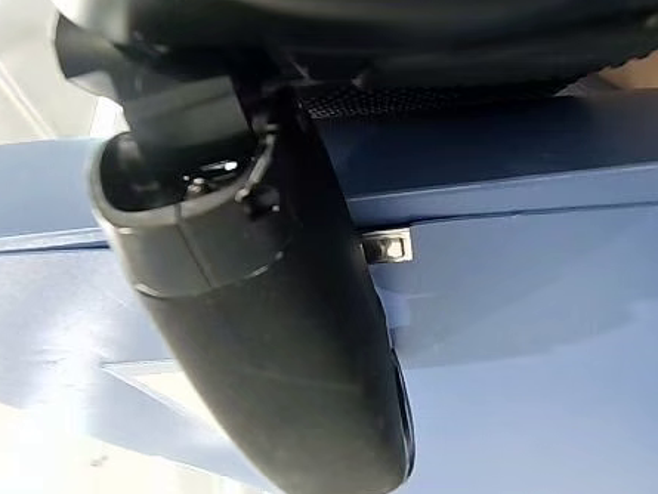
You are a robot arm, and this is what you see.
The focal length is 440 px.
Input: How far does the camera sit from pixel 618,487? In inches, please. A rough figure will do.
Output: Estimated at 6 inches.
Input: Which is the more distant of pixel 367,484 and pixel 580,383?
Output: Pixel 580,383 is deeper.
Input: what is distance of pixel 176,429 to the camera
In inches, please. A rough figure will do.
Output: 6 inches or so.
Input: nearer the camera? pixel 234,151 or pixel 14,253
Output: The closer one is pixel 234,151.
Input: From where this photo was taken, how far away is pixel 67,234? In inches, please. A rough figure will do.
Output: Roughly 4 inches.
